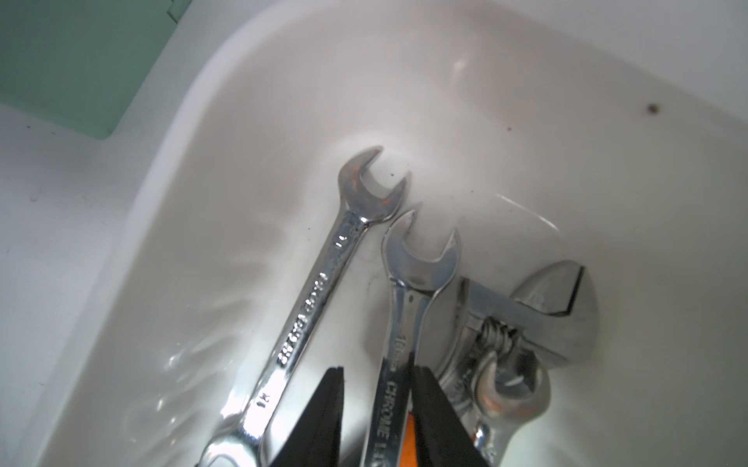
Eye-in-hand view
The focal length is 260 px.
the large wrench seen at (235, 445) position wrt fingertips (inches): left: 2.3, down: 1.5 and back: 0.0
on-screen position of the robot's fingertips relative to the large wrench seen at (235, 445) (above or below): above
